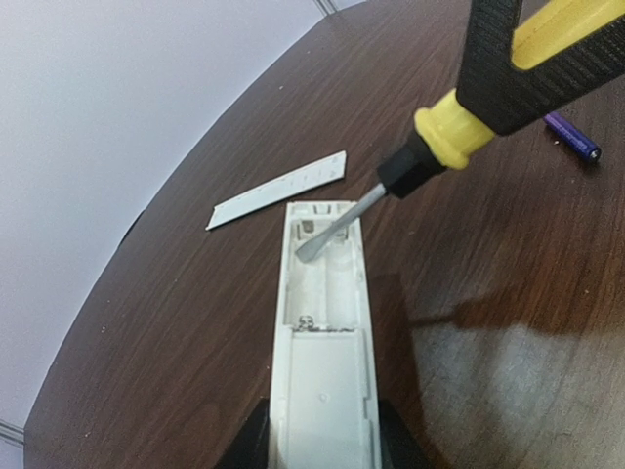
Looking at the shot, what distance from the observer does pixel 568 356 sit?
92 mm

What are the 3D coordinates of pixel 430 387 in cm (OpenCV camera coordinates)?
(4.4, 5.7, 11.8)

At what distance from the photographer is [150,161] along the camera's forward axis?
0.51 m

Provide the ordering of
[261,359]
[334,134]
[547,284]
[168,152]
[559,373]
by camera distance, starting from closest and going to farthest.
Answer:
1. [559,373]
2. [547,284]
3. [261,359]
4. [334,134]
5. [168,152]

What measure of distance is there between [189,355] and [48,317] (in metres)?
0.45

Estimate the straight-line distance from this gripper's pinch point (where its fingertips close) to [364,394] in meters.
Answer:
0.02

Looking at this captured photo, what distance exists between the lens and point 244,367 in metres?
0.18

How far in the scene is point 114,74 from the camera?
435 mm

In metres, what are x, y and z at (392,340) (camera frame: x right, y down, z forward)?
(0.032, 0.043, 0.140)

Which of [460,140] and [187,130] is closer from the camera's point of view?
[460,140]

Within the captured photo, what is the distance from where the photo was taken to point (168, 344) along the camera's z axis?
0.24 metres

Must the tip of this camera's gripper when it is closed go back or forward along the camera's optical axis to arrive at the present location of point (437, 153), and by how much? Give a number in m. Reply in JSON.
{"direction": "back", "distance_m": 0.019}

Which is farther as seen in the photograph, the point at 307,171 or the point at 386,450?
the point at 307,171

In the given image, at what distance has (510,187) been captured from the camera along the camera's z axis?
147 mm

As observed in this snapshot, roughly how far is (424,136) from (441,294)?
0.279 feet

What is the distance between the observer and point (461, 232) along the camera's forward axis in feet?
0.49

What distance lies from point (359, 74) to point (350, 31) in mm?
198

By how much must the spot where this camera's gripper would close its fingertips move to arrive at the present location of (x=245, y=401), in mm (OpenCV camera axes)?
(-43, 33, 72)

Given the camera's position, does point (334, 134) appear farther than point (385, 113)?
Yes

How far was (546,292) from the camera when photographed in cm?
11.0

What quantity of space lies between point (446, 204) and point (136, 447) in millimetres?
273

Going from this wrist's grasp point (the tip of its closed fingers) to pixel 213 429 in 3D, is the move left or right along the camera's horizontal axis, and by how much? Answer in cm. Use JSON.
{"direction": "left", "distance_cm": 6.4}

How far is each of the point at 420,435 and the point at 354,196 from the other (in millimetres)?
147

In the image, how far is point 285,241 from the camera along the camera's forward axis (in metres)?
0.12

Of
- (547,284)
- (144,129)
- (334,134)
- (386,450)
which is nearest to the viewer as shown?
(386,450)

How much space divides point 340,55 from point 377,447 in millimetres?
449

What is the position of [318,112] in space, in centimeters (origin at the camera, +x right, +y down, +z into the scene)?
(-0.2, -13.4, 31.7)
